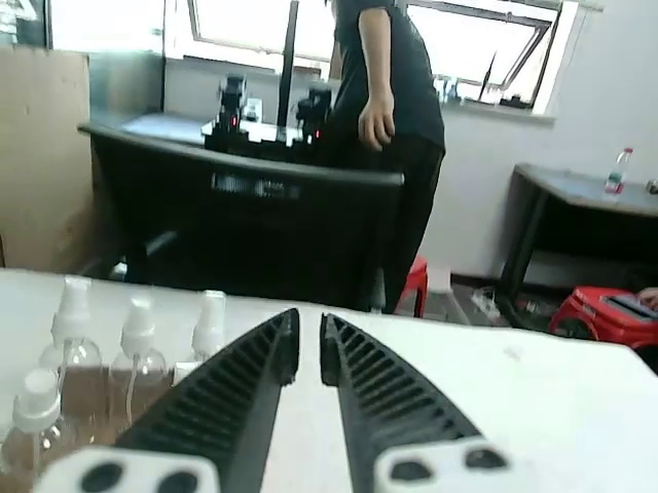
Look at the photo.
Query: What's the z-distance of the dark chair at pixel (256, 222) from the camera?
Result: About 0.801 m.
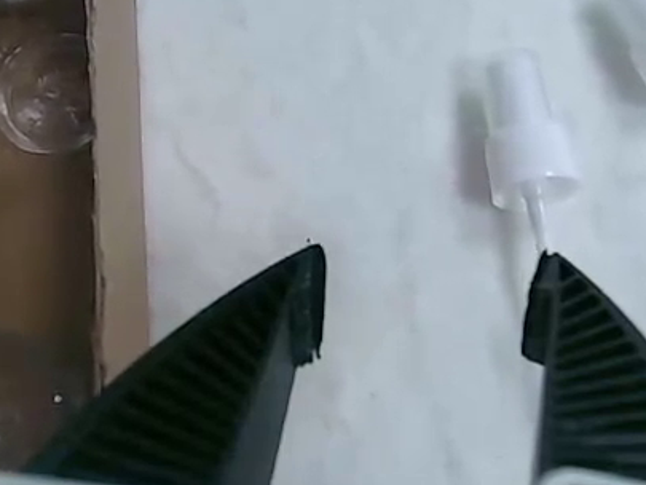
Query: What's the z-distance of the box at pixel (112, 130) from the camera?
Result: About 0.170 m.
